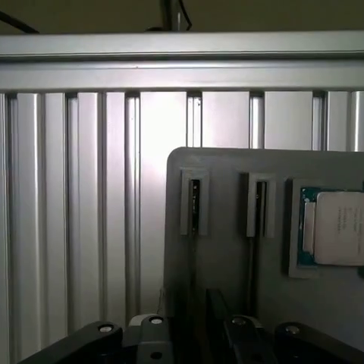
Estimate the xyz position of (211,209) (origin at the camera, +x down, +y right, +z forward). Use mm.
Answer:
(17, 18, 185)

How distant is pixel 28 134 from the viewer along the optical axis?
0.616 ft

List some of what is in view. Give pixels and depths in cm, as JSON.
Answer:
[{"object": "square silver processor chip", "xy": [348, 228], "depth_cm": 17.2}, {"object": "slatted table", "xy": [40, 228], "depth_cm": 18.9}]

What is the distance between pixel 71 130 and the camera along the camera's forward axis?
19.1 centimetres

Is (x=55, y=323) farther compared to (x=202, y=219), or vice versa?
(x=55, y=323)

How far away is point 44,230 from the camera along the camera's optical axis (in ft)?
0.622

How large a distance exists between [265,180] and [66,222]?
0.412 ft

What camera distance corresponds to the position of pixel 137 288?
7.56 inches

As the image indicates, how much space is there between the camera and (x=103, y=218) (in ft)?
0.624

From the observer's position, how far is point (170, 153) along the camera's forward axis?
18.7cm

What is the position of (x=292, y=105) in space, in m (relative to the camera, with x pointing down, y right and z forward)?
(-0.048, 0.069, 0.190)

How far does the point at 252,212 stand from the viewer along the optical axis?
0.163 meters

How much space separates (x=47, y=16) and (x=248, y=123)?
1159 millimetres

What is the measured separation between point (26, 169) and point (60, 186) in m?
0.024

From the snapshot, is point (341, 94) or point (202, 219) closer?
point (202, 219)

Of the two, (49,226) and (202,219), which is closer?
(202,219)

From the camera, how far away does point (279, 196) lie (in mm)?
184

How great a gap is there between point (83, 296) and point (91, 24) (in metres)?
1.106
